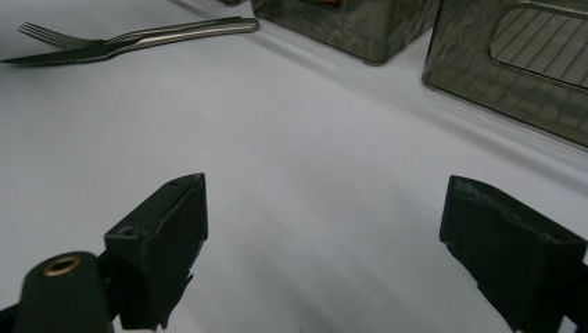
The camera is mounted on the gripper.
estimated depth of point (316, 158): 6.7 inches.
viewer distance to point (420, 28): 9.2 inches.
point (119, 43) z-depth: 10.8 inches.
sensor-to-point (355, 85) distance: 8.2 inches.
